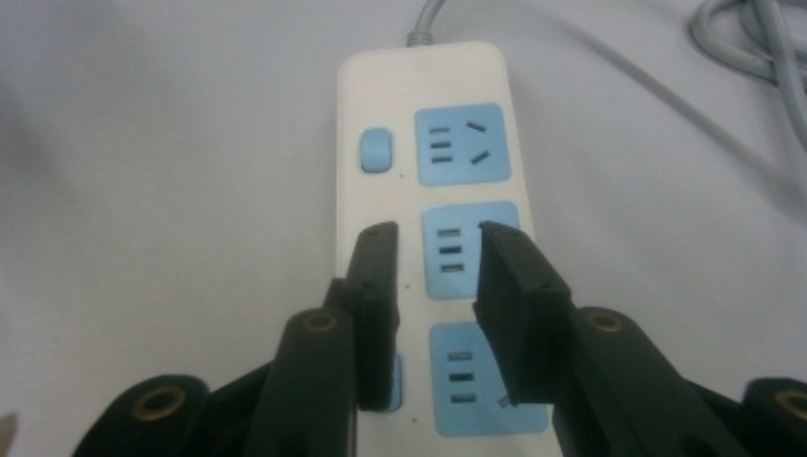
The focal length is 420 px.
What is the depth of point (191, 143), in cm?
20.2
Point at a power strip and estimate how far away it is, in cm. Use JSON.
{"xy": [429, 153], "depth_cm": 15.8}
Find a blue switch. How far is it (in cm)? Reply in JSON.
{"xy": [377, 138], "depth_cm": 16.0}
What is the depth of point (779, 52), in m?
0.185
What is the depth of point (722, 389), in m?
0.152
